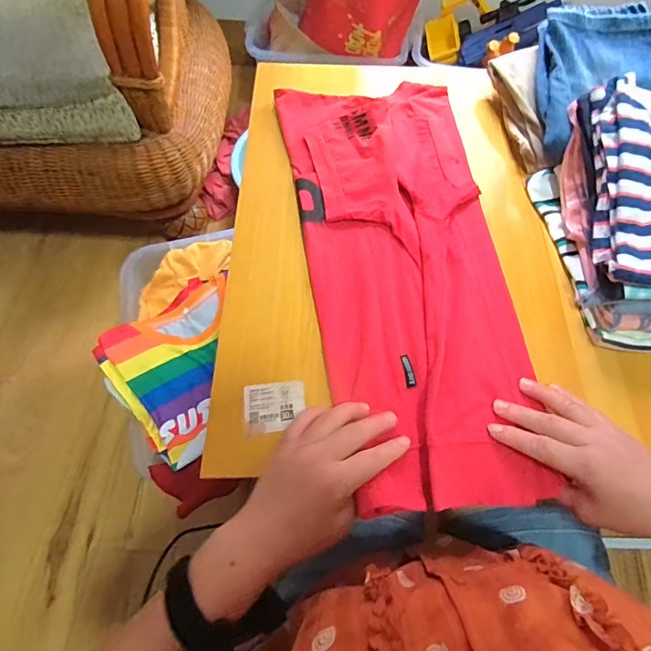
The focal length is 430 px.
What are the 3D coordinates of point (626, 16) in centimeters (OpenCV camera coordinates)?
(41.9, -42.8, 53.9)

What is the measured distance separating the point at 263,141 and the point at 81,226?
0.78 metres

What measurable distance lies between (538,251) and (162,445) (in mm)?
596

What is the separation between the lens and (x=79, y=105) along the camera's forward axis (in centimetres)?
74.9

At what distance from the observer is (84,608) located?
2.650ft

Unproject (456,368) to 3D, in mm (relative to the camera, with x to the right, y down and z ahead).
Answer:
(137, 42, 425)

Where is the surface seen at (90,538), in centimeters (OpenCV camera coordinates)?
(-42.4, 39.0, 84.9)

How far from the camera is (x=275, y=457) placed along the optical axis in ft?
1.25

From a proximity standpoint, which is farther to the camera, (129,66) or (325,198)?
(129,66)

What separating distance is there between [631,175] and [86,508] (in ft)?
3.38

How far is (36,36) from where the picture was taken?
792 millimetres

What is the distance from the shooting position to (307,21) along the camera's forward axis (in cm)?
111.3

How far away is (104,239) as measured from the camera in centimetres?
114.2

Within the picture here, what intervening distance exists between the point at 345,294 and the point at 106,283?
0.81 meters

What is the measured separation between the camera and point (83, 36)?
2.581 ft

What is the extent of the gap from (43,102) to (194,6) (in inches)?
21.17

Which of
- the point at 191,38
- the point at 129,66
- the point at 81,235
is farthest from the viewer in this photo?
the point at 81,235

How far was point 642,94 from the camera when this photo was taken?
45.2 cm

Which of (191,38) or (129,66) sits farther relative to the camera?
(191,38)

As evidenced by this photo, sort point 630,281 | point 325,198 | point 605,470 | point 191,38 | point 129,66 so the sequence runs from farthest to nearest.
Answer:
point 191,38 > point 129,66 > point 325,198 > point 630,281 > point 605,470

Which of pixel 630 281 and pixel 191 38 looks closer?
pixel 630 281

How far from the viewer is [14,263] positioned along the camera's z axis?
1.10 m

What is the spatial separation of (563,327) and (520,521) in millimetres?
221
